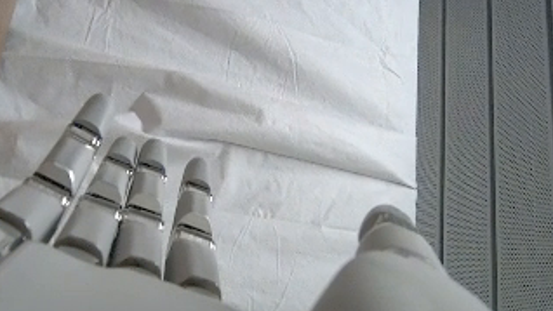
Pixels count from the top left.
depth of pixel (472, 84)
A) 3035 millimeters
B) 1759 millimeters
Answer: B
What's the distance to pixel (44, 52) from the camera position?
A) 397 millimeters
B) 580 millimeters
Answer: B
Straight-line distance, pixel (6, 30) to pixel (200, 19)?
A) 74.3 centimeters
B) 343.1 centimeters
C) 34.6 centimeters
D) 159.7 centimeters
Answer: C
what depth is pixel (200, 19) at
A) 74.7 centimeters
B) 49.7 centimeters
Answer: A
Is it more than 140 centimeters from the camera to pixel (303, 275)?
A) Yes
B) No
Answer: B
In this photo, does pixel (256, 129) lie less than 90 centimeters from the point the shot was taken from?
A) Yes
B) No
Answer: A
